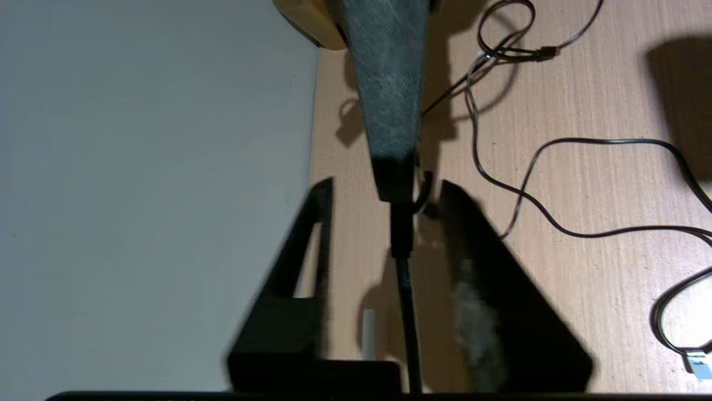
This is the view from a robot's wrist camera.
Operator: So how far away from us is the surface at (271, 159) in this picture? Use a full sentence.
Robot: Measured from the camera, the surface at (271, 159) is 19.4 in away.
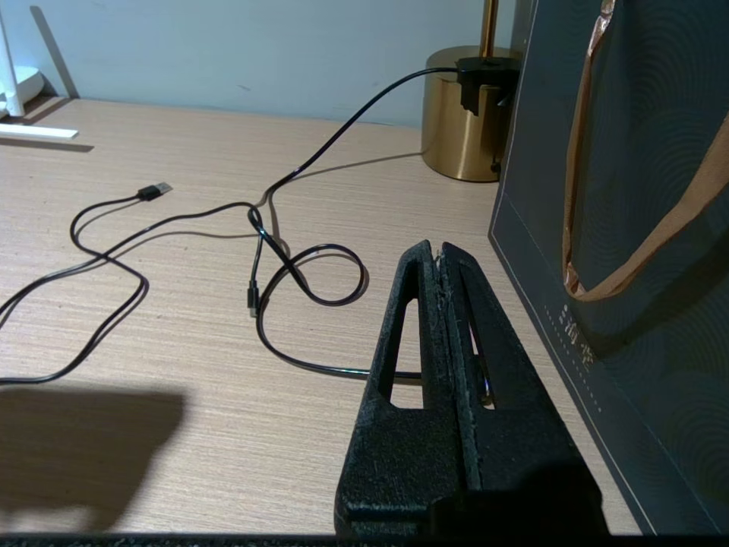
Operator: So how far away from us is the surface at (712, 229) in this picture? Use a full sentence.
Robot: Measured from the camera, the surface at (712, 229) is 7.8 in away.
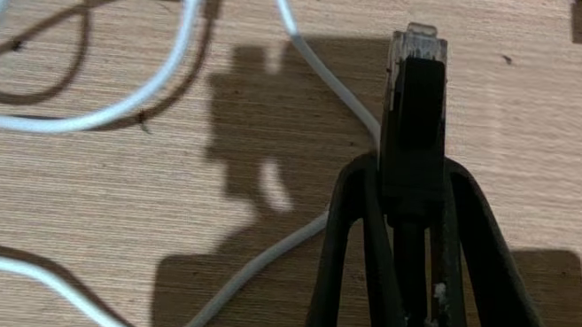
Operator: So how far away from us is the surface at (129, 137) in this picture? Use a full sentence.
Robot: Measured from the camera, the surface at (129, 137) is 6.5 in away.
